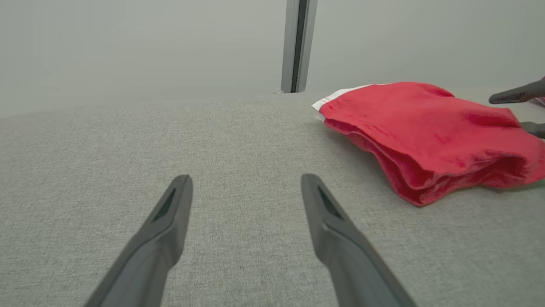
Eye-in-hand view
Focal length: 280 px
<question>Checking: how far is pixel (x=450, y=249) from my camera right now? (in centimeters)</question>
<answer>19</answer>
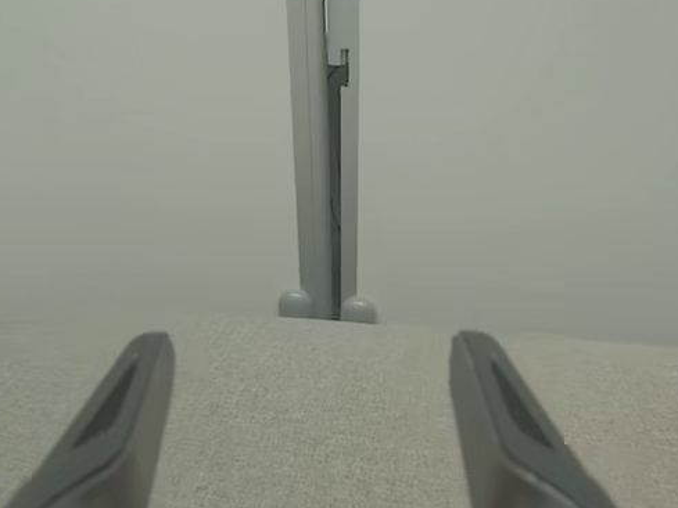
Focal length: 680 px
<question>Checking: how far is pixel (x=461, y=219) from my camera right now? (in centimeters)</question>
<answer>72</answer>
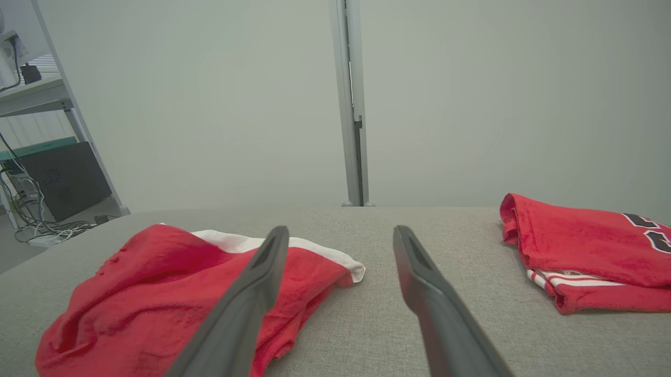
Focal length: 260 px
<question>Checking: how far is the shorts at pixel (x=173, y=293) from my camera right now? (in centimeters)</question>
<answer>18</answer>
